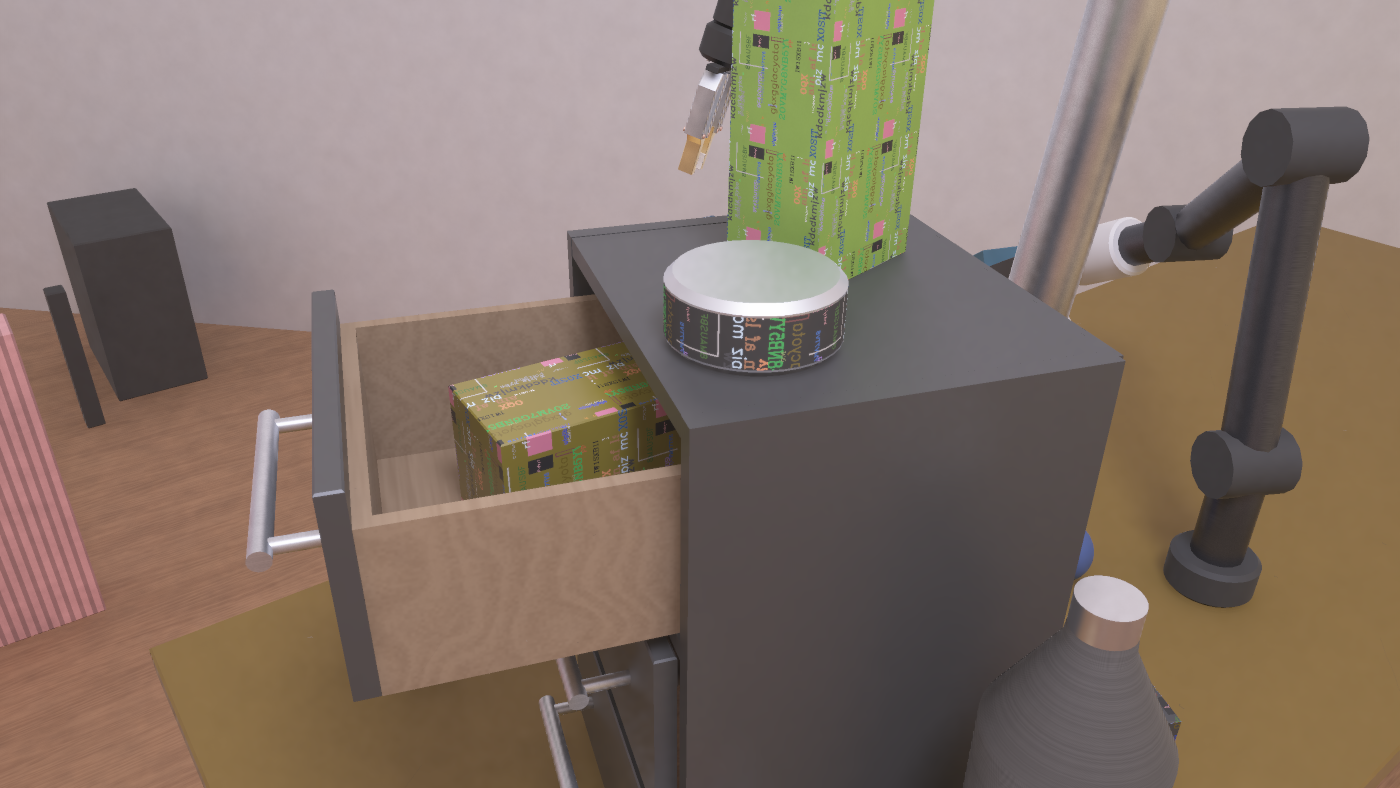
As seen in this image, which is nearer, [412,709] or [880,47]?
[880,47]

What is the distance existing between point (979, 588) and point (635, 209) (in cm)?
268.5

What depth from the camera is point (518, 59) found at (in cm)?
293.8

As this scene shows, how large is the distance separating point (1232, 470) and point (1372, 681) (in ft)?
0.65

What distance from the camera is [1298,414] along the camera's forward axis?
121.1 centimetres

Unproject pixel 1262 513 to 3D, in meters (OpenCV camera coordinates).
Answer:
(0.560, 0.119, 1.035)

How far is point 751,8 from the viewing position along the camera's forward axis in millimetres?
499

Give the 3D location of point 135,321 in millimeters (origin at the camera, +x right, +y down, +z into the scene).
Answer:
(-1619, -208, 2978)

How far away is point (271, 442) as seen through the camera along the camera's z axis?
20.65 inches

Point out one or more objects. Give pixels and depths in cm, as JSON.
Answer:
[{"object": "can", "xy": [754, 307], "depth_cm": 44.2}]

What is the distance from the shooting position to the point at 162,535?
8.139 feet

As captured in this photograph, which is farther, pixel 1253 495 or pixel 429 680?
pixel 1253 495

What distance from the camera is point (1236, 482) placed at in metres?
0.85

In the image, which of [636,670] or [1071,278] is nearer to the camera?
[636,670]

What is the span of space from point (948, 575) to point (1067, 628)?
0.07m

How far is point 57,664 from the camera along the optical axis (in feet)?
6.89

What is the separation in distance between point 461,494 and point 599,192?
260.6cm

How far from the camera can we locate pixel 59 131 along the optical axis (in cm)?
325.3
